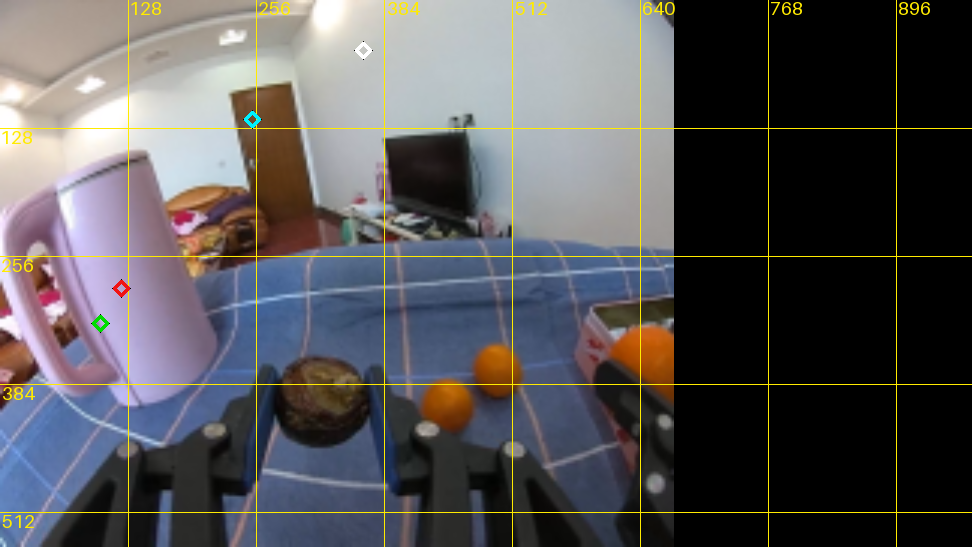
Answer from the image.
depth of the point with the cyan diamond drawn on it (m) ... 3.642
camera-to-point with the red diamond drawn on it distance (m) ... 0.187
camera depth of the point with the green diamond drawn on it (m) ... 0.179
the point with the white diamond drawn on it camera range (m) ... 1.991
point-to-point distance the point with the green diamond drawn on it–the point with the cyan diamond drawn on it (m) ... 4.222
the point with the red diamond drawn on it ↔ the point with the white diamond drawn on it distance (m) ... 2.654
